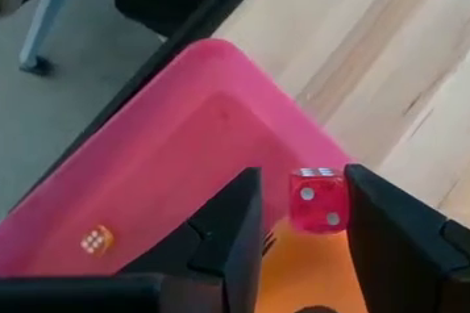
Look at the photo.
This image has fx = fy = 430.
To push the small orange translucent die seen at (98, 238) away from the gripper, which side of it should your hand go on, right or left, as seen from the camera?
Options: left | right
right
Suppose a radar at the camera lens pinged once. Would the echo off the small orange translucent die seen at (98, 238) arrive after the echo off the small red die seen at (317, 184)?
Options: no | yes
yes
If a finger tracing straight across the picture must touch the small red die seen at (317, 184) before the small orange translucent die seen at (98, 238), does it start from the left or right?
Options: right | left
right
